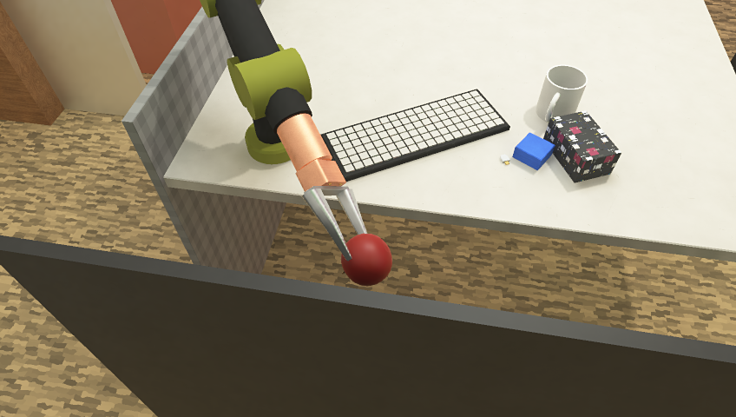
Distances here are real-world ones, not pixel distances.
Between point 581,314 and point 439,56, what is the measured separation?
89.3cm

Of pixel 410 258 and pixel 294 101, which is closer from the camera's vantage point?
pixel 294 101

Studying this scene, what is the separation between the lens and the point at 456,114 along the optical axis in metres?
1.058

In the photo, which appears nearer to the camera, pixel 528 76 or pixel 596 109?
pixel 596 109

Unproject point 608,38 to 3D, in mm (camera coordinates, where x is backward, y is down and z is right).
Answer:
(-1246, -408, 580)

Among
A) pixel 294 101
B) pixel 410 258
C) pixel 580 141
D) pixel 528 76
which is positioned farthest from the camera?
pixel 410 258

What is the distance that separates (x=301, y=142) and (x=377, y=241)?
178 millimetres

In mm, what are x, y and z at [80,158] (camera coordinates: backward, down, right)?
(-1988, -192, -1104)

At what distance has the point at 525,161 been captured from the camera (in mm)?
982

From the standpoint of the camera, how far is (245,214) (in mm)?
1440

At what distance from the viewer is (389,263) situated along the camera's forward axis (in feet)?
2.360

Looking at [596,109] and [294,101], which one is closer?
[294,101]

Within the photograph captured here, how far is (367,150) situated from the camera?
0.995m

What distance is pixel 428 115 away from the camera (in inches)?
41.46

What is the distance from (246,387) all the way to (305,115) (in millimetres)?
456

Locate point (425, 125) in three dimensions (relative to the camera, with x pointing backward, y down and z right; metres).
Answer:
(-1.038, -0.166, 0.116)

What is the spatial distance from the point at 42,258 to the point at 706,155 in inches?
44.00

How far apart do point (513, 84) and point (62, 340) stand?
143.3 centimetres

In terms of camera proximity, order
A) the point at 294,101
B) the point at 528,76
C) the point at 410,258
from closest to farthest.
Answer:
1. the point at 294,101
2. the point at 528,76
3. the point at 410,258

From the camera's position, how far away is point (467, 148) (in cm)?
101.6

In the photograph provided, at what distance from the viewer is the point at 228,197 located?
130.7cm

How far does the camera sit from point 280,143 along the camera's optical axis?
0.981 metres

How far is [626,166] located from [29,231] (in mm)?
1834
